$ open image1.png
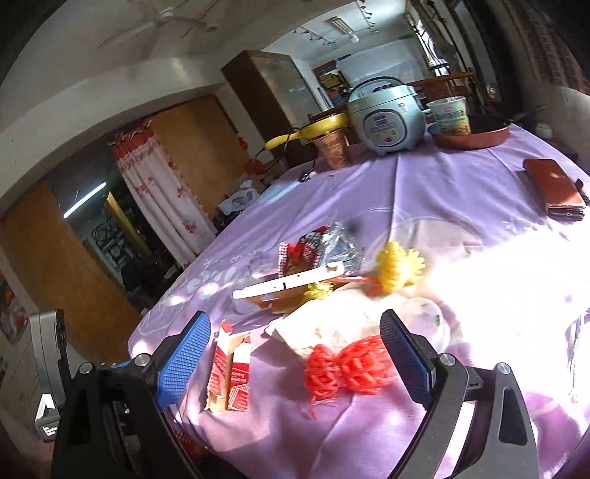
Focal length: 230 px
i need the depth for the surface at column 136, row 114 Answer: 131.5 centimetres
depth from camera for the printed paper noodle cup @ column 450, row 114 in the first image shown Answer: 36.1 centimetres
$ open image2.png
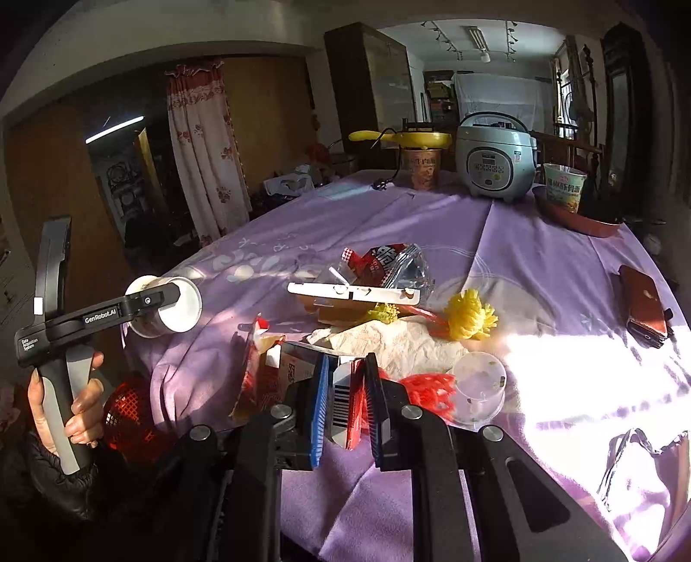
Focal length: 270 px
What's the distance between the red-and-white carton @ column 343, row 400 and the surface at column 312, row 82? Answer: 297.5 centimetres
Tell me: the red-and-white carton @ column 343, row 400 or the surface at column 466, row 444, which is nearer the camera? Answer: the surface at column 466, row 444
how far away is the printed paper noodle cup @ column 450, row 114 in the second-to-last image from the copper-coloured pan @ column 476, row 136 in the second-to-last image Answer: 8.4 centimetres
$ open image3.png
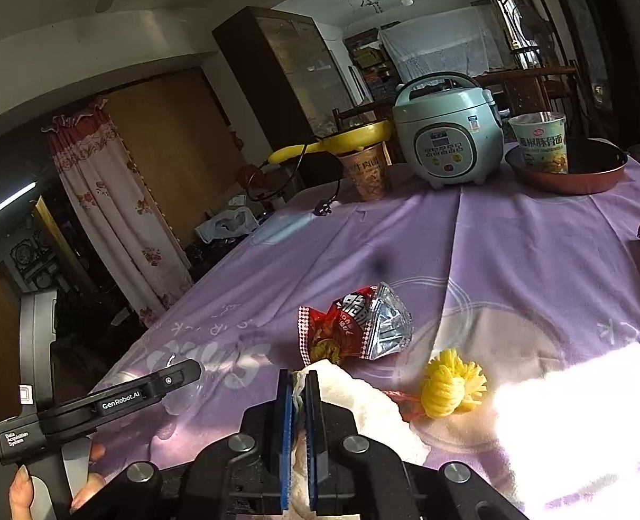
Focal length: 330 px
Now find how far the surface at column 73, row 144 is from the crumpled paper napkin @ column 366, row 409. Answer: 210.9 centimetres
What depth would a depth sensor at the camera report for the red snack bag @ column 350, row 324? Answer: 29.3 centimetres
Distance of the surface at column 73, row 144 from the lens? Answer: 142.9 centimetres
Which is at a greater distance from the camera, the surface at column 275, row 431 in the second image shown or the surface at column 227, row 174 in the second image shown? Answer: the surface at column 227, row 174 in the second image shown
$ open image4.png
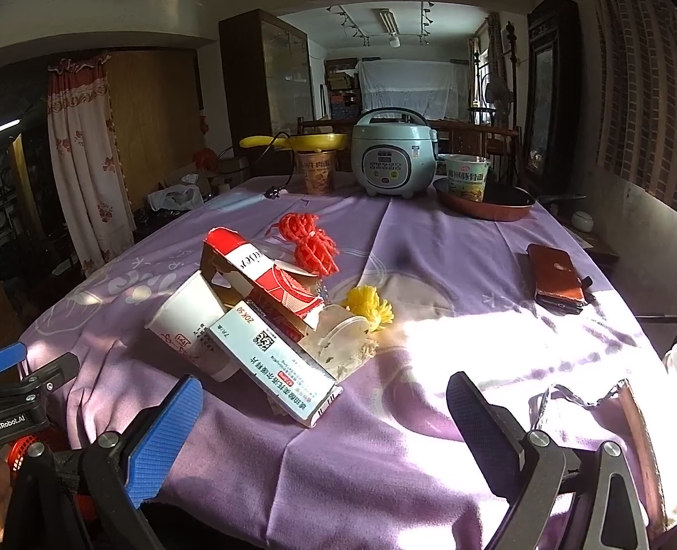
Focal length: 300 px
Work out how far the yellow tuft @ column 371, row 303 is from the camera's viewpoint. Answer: 28.6 centimetres
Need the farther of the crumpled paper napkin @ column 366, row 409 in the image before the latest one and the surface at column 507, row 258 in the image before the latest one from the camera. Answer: the surface at column 507, row 258 in the image before the latest one
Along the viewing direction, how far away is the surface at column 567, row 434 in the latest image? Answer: 16.5 centimetres
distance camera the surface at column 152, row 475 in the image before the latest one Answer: 5.7 centimetres
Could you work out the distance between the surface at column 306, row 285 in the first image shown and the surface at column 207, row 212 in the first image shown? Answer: 209.7 centimetres
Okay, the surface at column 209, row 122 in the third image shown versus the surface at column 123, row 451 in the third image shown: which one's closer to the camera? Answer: the surface at column 123, row 451 in the third image shown
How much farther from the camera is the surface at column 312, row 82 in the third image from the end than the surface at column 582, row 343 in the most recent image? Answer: 181.9 centimetres
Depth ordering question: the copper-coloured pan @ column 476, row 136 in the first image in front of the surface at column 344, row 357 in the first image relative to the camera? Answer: no
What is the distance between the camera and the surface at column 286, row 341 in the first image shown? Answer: 18.9 centimetres
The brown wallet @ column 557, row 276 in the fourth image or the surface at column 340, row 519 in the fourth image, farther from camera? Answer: the brown wallet @ column 557, row 276 in the fourth image
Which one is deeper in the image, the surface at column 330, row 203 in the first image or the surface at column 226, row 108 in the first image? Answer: the surface at column 226, row 108 in the first image
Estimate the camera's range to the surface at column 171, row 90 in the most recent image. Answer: 187.0 centimetres
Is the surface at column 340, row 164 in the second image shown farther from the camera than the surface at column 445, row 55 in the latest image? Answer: no
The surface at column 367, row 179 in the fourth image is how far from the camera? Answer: 68.3 centimetres
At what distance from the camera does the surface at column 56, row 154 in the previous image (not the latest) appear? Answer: 134.2 centimetres
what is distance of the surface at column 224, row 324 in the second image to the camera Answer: 29.3 centimetres
